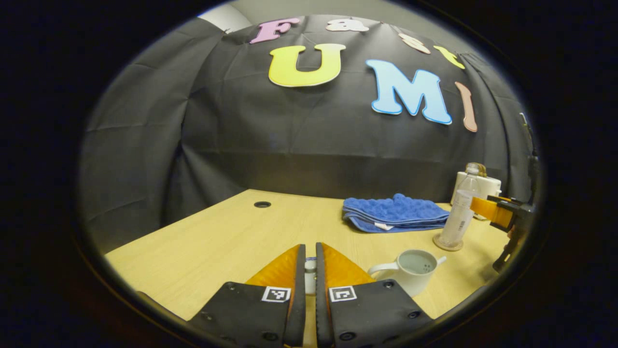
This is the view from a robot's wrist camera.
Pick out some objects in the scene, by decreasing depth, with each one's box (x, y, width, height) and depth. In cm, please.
yellow letter: [269, 44, 77, 43]; 48.9 cm
blue towel: [343, 193, 106, 39]; 37.2 cm

